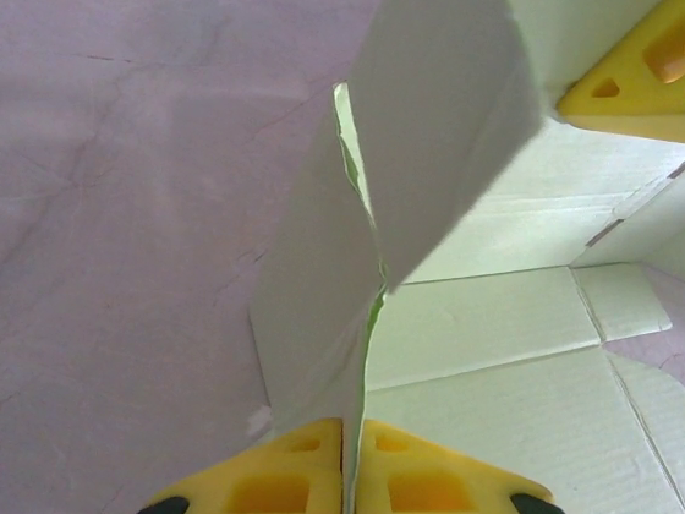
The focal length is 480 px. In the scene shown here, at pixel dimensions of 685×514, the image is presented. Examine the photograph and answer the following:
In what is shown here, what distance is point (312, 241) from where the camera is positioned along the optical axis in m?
0.12

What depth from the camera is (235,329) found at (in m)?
0.16

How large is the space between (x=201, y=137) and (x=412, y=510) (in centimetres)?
17.1

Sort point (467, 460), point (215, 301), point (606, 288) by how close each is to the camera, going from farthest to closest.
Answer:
point (606, 288), point (215, 301), point (467, 460)

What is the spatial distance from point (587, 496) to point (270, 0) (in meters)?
0.27

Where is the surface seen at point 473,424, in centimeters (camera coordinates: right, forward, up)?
(4.7, 16.9, -5.9)

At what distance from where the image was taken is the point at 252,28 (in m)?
0.24

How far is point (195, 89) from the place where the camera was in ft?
0.70

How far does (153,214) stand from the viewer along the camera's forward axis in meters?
0.18

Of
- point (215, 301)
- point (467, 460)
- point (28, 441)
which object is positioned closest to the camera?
point (467, 460)

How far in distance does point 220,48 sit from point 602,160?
0.18 metres

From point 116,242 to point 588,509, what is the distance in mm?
190

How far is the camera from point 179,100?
207 mm

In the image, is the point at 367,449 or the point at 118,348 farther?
the point at 118,348

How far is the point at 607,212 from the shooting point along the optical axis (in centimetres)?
18.0

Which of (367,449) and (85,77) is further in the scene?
(85,77)

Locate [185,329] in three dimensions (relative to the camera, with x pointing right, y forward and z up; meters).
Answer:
(-0.052, 0.158, -0.024)

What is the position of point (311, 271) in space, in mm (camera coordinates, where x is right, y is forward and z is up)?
(-8, 124, -4)

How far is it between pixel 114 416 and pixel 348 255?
8.9 centimetres

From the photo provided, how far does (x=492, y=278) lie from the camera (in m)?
0.20

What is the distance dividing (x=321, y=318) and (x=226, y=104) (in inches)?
5.25

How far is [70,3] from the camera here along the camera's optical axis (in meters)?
0.22

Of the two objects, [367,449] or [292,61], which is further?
[292,61]
